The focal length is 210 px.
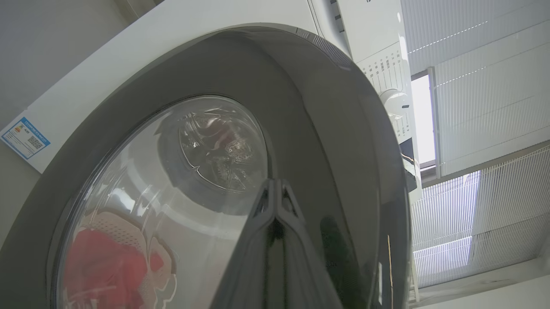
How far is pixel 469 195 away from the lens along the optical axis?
1.65 metres

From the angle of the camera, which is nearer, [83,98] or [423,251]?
[83,98]

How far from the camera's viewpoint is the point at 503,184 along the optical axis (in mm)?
1582

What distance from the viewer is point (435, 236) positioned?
6.135 feet

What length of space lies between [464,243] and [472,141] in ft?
3.71

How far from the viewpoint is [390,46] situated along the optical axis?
0.34 metres

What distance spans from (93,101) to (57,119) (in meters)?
0.11

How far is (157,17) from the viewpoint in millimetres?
307

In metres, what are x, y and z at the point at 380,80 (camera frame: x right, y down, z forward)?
(0.187, -0.120, 0.368)

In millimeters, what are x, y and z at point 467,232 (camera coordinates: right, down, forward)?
(1756, 766, 1826)

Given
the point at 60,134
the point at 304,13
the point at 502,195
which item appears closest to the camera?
the point at 304,13

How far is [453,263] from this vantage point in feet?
6.62

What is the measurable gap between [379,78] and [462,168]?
1.73 metres

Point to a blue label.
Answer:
(24, 138)

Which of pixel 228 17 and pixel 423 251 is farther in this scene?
pixel 423 251

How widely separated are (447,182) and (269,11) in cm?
194.4

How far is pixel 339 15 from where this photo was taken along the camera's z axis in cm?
31.8

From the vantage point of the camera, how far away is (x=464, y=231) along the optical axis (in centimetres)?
182.4
